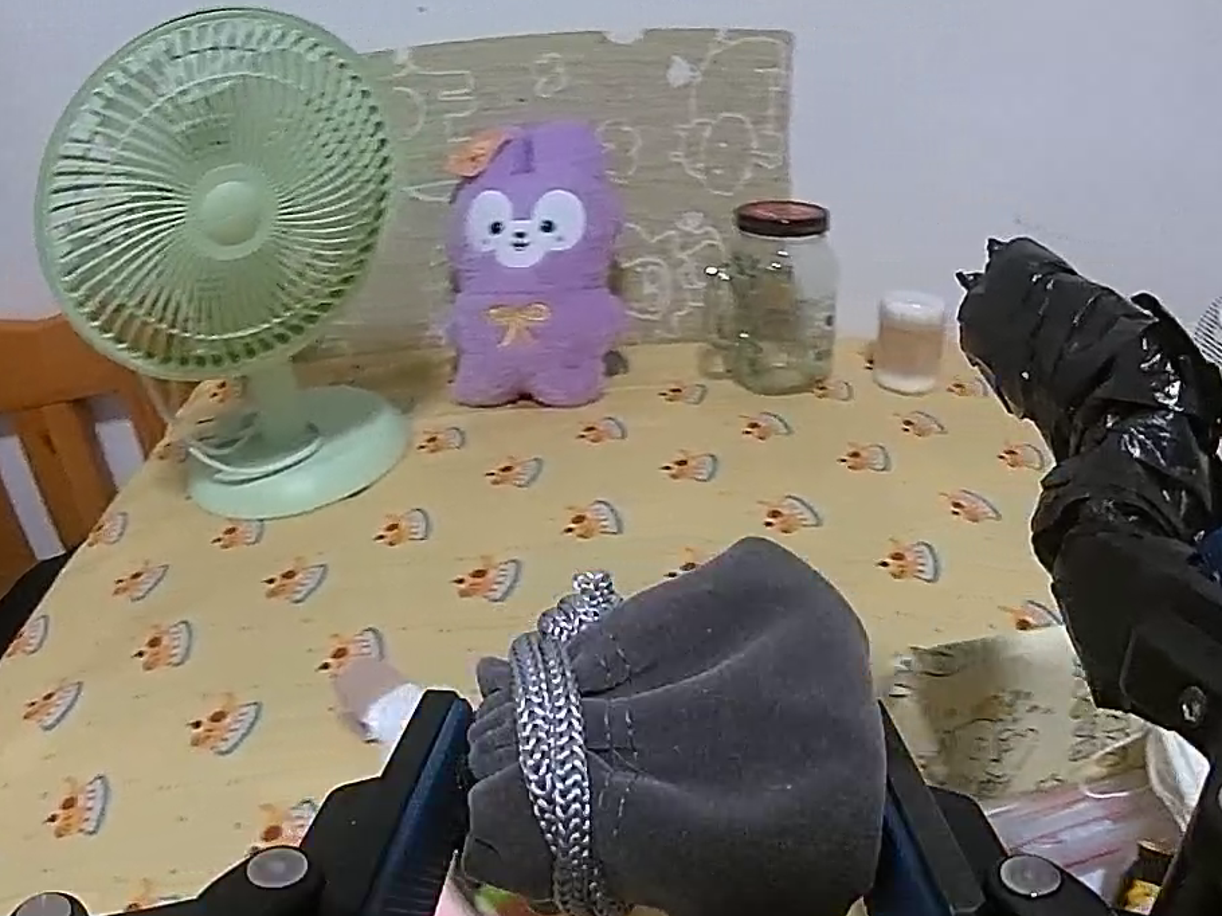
The physical width of the grey drawstring pouch comes out to five centimetres.
Side to side, the width of the purple plush toy is about twelve centimetres.
Measured point to point, the purple plush toy near x=536, y=318 and the grey drawstring pouch near x=677, y=748 are fifty-four centimetres apart.
As far as I can tell, the green desk fan is thirty-six centimetres from the camera.
